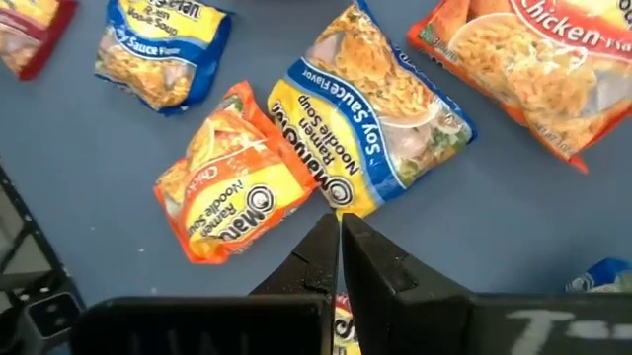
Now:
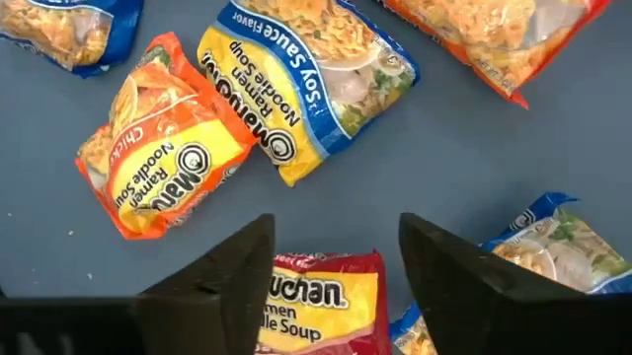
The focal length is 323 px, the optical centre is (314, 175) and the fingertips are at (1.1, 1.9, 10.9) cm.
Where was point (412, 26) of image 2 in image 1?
[470, 87]
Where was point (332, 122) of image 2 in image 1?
[389, 173]
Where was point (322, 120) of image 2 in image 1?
[380, 171]
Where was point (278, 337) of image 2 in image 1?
out of view
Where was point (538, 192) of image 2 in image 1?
[597, 256]
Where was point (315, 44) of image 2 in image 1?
[377, 102]
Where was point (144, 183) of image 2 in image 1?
[215, 217]
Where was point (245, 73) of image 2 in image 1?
[311, 124]
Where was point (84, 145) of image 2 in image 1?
[162, 175]
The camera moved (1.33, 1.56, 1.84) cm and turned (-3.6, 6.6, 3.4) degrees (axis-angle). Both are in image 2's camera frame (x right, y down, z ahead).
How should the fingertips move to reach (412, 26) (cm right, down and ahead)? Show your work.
In image 1: (470, 87)
Lens distortion: small
Corrected for the turn = (470, 87) rotated by (3.6, -6.6, -3.4) degrees = (423, 62)
Shift in y = 62 - 26 = 36 px
Pixels from centre = 62 - 175 = -113 px
Depth = (focal length × move down - pixels from centre × move ahead) / shift = (323 × 1.56 - (-113) × 1.84) / 36 = (503.88 - (-207.92)) / 36 = 711.8 / 36 = 19.8 cm
Right of the camera ≈ 6.1 cm
Down from the camera ≈ -9.3 cm
From the fingertips = (right, down, depth) - fingertips = (6.1, -9.3, 19.8) - (1.1, 1.9, 10.9) = (5.0, -11.2, 8.9) cm
Between the fingers? no
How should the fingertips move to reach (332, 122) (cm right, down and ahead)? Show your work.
In image 1: (389, 173)
Lens distortion: small
Corrected for the turn = (389, 173) rotated by (3.6, -6.6, -3.4) degrees = (350, 150)
Shift in y = 150 - 122 = 28 px
Pixels from centre = 150 - 175 = -25 px
Depth = (focal length × move down - pixels from centre × move ahead) / shift = (323 × 1.56 - (-25) × 1.84) / 28 = (503.88 - (-46)) / 28 = 549.88 / 28 = 19.6 cm
Right of the camera = (x - centre x) × depth / focal length = (332 - 314) × 19.6 / 323 = 1.1 cm
Down from the camera = (y - centre y) × depth / focal length = (122 - 175) × 19.6 / 323 = -3.2 cm
From the fingertips = (right, down, depth) - fingertips = (1.1, -3.2, 19.6) - (1.1, 1.9, 10.9) = (0.0, -5.1, 8.7) cm
Between the fingers? no
